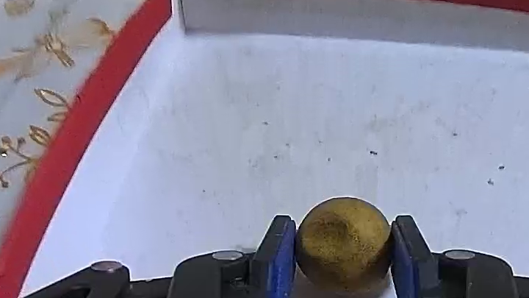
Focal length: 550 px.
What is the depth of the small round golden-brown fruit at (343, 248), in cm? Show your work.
Real size ≈ 2.5 cm
Opposite edges: (341, 290), (346, 197)
Apparent size = sqrt((346 - 341)^2 + (290 - 197)^2) = 93 px
Distance from the camera = focal length * real size / apparent size = 550 * 2.5 / 93 = 14.8 cm
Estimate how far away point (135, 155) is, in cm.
20.5
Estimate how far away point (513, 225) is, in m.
0.190
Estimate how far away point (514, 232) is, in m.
0.187
